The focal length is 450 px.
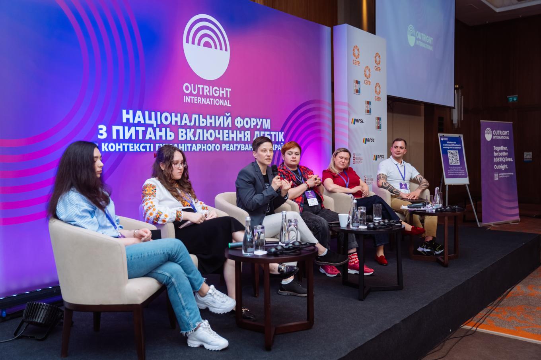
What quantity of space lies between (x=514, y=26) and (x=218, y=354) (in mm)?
10447

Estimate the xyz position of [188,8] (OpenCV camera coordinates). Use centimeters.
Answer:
(-72, -150, 394)

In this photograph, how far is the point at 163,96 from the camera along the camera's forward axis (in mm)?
3770

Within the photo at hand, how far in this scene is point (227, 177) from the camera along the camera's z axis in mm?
4363

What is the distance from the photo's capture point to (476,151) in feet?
34.7

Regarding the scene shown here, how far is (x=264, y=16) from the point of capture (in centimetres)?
474

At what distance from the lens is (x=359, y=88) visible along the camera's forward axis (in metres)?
5.69

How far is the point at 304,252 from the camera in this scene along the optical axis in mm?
2498

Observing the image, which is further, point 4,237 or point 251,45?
point 251,45

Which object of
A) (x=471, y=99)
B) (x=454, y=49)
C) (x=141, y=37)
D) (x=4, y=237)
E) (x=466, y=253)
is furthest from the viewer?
(x=471, y=99)

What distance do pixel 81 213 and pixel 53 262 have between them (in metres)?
1.12

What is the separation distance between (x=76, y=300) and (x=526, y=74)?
10.5m

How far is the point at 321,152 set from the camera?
5633 mm

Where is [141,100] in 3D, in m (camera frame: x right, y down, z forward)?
(-1.03, -0.64, 3.61)

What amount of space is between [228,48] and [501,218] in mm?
5254

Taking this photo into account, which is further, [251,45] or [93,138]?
[251,45]

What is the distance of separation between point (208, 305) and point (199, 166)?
5.35 feet

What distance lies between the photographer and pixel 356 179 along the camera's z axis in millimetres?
4723

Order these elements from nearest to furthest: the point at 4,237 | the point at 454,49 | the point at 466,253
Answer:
1. the point at 4,237
2. the point at 466,253
3. the point at 454,49

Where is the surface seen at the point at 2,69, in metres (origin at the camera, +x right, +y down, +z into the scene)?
(-1.69, -0.70, 2.84)

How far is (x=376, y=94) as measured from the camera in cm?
599

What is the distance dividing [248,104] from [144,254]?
2.59 metres
